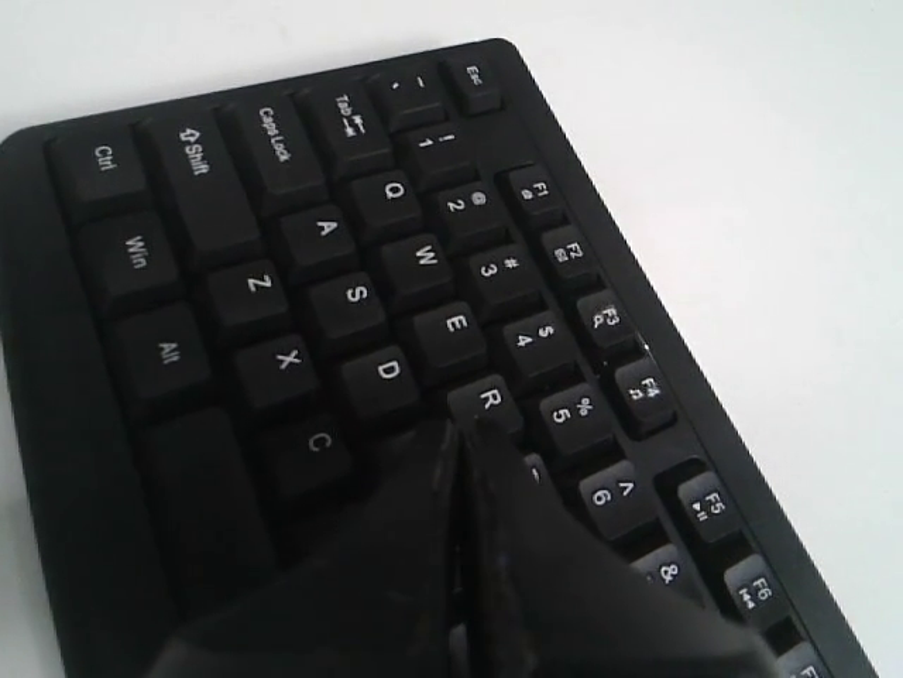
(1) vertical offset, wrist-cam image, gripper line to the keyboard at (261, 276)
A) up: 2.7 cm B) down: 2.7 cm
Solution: A) up: 2.7 cm
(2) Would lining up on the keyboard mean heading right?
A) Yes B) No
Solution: B) No
